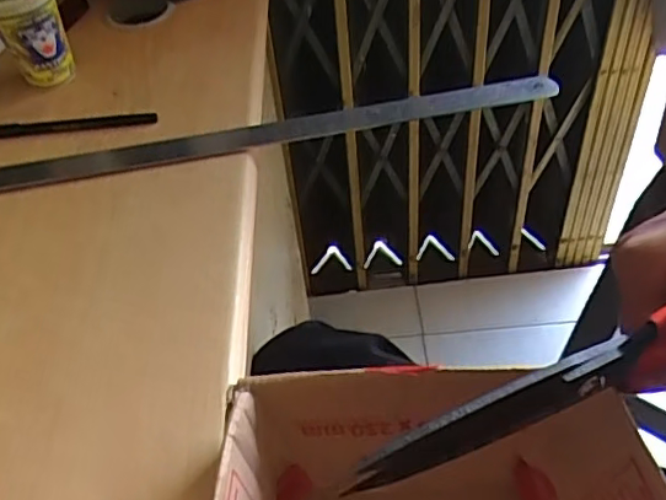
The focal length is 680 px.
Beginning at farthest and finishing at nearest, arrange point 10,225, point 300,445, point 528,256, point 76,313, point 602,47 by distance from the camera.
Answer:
point 528,256 → point 602,47 → point 10,225 → point 76,313 → point 300,445

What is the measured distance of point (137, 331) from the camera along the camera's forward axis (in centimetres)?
38.1

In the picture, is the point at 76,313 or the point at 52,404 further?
the point at 76,313

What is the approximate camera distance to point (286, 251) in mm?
955

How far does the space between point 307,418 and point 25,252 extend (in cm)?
22.4

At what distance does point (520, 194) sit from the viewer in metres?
1.293

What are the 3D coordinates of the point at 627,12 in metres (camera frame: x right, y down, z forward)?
(0.447, -0.361, 1.034)

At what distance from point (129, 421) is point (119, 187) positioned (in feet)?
0.607

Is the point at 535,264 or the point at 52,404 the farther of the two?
the point at 535,264

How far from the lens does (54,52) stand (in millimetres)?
544

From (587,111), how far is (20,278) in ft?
3.289

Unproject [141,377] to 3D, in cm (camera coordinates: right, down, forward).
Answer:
(-10.0, 6.7, 35.9)

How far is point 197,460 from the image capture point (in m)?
0.328

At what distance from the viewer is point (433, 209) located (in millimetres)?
1364

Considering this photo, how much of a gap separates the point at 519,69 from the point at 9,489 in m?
1.099

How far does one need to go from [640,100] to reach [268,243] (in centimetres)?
70.6

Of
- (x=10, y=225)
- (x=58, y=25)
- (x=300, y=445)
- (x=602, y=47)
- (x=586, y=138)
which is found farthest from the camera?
(x=586, y=138)

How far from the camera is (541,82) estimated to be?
1.723ft

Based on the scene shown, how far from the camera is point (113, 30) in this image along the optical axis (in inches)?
24.55

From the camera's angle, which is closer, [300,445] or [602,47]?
[300,445]

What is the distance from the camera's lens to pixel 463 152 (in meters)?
1.232

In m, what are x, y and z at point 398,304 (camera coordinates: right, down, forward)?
(0.133, 0.109, 1.380)

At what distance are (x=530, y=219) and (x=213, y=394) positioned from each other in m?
1.133
